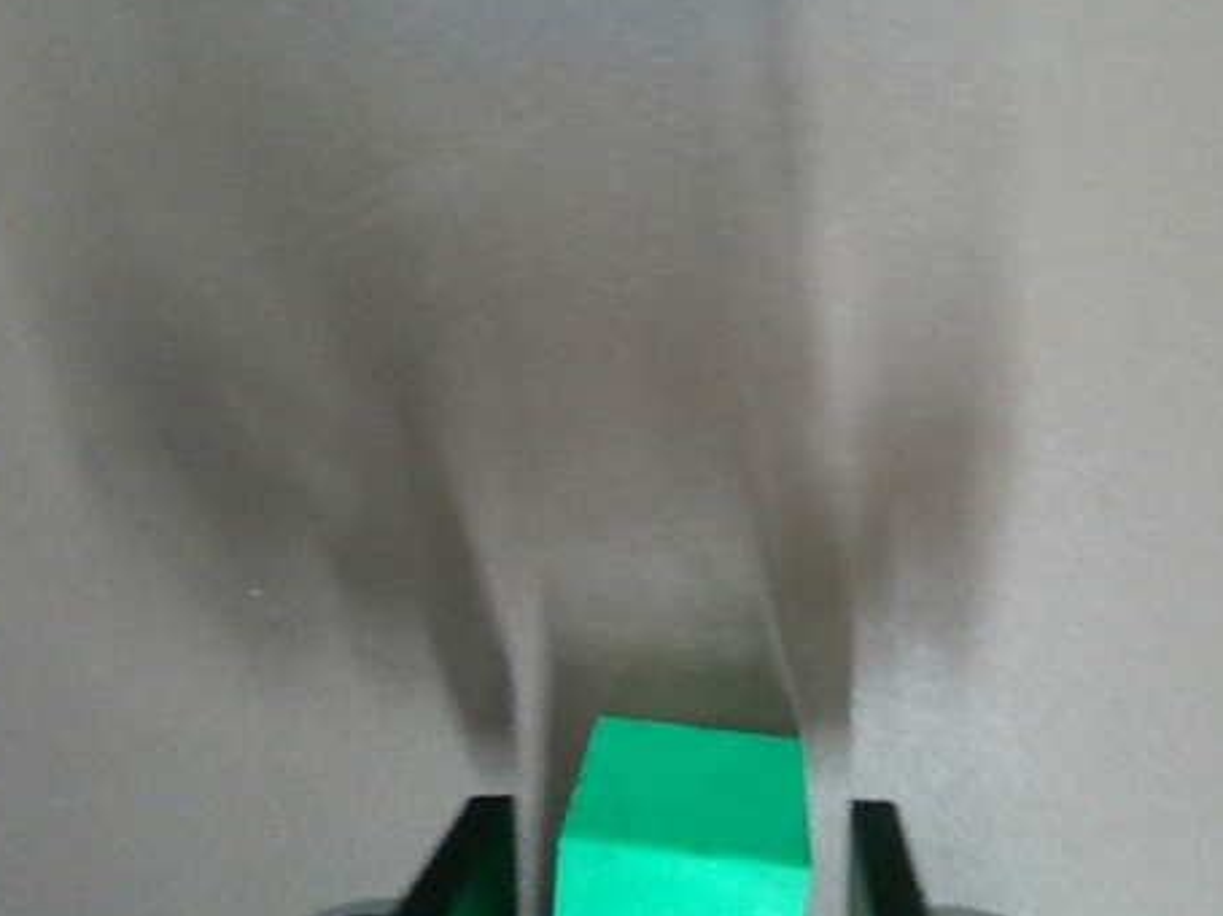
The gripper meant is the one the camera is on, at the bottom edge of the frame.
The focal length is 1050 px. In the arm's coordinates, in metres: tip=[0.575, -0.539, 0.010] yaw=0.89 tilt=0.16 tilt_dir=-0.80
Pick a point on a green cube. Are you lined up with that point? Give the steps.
Green cube: pixel (680, 903)
Going straight down, the gripper lands at: (680, 899)
Offset right in the picture ≈ 0.003 m
Offset up in the picture ≈ 0.020 m
Picture right, in the arm's axes = (cos(yaw), sin(yaw)) = (cos(0.89), sin(0.89)) = (0.629, 0.777)
Picture up, in the arm's axes = (-sin(yaw), cos(yaw)) = (-0.777, 0.629)
Move = offset right × picture right + offset up × picture up = 0.003 × (0.629, 0.777) + 0.020 × (-0.777, 0.629) = (-0.014, 0.015) m
New position = tip + move = (0.575, -0.539) + (-0.014, 0.015) = (0.561, -0.524) m
Distance to move = √((-0.014)² + 0.015²) = 0.021 m
Lined up (within 0.02 m)? 0.021 ≥ 0.02, so no
